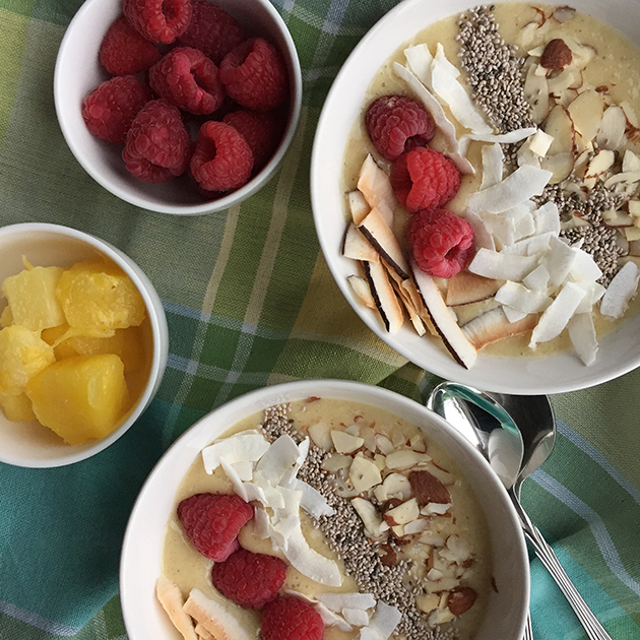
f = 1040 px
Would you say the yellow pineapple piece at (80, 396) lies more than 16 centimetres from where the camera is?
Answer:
yes
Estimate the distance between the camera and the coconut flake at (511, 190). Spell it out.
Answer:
thirty centimetres
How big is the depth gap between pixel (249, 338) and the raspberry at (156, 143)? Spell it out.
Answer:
five centimetres
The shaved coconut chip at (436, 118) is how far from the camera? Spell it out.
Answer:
thirty-one centimetres
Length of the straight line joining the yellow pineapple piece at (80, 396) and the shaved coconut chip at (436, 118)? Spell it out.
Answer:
fourteen centimetres
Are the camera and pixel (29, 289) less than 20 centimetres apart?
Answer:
no
